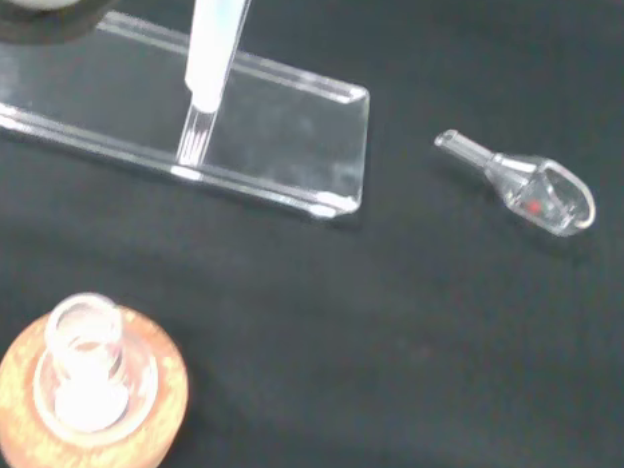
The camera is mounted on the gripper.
Depth reading at the point at (505, 244), in m? Answer: 0.501 m.
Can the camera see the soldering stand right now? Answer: No.
What's the camera's distance to the point at (366, 23), in m? Answer: 0.572 m.
For this image, is the stand at pixel (91, 467) less than 0.2 m away from the camera? Don't guess: give "can't see it" if it isn't shown. Answer: No.
